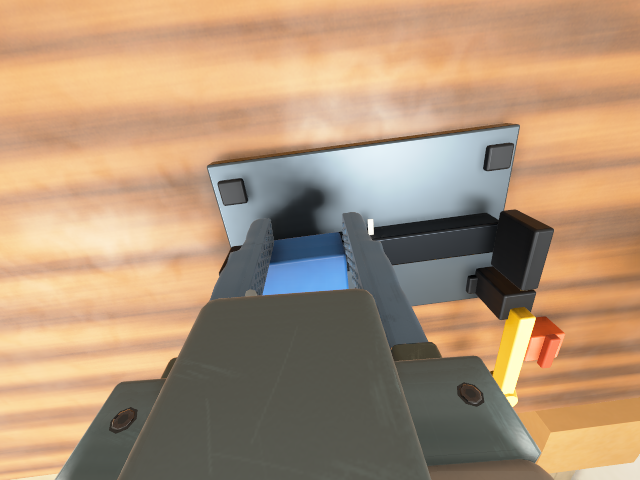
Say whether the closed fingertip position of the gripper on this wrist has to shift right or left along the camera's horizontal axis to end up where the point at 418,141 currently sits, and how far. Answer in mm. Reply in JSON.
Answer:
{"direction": "right", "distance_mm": 76}

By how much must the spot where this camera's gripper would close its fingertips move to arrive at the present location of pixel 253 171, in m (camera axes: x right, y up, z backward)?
(-0.039, 0.041, -0.027)

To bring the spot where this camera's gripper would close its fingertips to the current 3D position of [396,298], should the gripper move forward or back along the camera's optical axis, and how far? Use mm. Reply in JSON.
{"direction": "back", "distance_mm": 74}

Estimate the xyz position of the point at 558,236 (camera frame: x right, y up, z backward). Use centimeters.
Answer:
(21.5, 0.3, -25.1)

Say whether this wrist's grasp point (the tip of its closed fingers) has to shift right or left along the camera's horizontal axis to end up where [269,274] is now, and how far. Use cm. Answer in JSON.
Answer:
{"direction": "left", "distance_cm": 2.1}

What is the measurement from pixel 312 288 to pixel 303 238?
3.3 cm

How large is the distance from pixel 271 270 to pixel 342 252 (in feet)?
0.133

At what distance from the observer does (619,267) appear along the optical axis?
0.271m

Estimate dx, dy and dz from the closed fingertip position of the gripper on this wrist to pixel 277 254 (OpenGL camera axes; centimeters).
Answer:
(-1.7, -1.5, 0.8)

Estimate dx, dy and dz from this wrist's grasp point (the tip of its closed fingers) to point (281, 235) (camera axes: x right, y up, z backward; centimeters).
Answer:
(-2.3, -0.4, -5.0)

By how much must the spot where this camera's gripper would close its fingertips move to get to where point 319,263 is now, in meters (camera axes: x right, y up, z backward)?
(0.007, -0.020, 0.015)

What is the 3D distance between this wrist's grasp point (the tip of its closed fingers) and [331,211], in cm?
4.9

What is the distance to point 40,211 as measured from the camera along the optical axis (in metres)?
0.214

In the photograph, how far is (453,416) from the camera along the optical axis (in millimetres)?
51

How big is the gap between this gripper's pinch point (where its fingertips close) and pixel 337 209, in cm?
5.1

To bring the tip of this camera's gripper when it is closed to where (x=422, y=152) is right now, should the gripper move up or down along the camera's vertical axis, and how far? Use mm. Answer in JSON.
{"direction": "up", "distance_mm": 55}

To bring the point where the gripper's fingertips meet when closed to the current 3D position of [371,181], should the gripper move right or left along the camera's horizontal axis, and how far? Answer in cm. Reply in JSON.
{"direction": "right", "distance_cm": 4.5}

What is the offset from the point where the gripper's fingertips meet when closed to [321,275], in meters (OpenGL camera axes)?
(0.008, -0.027, 0.011)

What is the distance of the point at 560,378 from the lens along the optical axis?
342 mm
